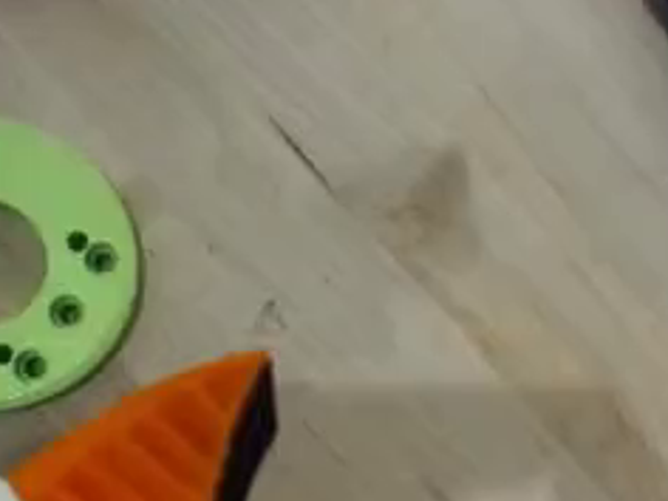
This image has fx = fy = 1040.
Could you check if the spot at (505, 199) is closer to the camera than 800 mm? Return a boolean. True
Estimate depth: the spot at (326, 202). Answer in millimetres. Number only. 351
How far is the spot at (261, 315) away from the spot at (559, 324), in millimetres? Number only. 102
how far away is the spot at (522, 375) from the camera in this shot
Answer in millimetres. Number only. 351
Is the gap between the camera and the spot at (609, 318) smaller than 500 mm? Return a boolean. True
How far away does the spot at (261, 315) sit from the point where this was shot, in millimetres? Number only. 344
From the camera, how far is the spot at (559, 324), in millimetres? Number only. 355
